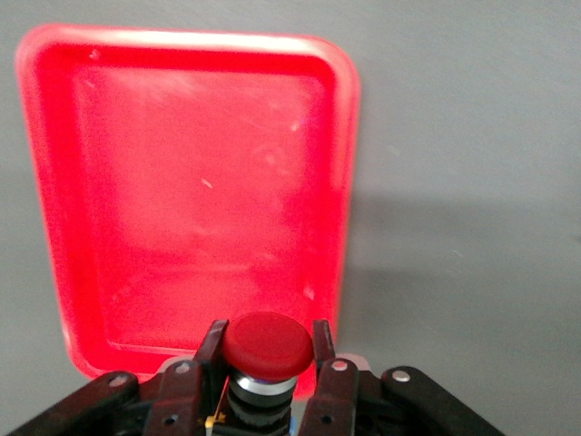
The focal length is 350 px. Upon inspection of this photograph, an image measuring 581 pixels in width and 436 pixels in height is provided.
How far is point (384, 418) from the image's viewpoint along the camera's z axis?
0.105 m

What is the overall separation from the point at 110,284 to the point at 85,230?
0.062 metres

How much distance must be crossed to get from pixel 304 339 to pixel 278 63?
0.718 ft

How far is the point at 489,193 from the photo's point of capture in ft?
1.032

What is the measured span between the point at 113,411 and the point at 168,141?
0.253 meters

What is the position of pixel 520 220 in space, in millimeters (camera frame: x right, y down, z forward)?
(209, -2, 320)

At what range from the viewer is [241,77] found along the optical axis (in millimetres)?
293

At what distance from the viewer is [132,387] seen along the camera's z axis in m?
0.108

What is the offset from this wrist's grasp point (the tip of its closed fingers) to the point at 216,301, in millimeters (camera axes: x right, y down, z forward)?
(-68, 19, 196)

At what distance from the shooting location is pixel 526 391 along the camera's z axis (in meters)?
0.376

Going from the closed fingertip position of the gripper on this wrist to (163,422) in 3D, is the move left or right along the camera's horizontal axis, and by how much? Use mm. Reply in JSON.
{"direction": "left", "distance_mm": 21}

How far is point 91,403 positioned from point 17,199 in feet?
1.073

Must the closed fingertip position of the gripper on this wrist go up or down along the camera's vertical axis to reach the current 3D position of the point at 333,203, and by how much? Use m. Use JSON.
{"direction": "up", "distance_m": 0.079}

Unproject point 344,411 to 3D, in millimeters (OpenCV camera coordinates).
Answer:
(13, 48, 88)

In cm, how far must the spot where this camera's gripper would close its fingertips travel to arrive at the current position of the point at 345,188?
17.3

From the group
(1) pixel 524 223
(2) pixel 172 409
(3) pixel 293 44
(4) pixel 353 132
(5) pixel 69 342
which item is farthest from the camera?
(5) pixel 69 342

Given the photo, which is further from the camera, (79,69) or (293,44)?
(79,69)

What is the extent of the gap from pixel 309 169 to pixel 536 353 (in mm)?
304

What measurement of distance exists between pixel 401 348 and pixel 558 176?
21.9 cm

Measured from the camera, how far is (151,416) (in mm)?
88

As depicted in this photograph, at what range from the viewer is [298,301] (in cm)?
35.4

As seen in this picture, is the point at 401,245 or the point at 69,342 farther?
the point at 69,342

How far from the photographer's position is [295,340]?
150 millimetres

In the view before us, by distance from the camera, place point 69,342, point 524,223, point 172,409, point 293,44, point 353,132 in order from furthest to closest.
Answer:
1. point 69,342
2. point 524,223
3. point 353,132
4. point 293,44
5. point 172,409

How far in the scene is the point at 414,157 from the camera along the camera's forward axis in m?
0.308

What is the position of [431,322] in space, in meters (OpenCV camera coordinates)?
(0.141, 0.102, 0.357)

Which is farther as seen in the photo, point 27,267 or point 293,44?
point 27,267
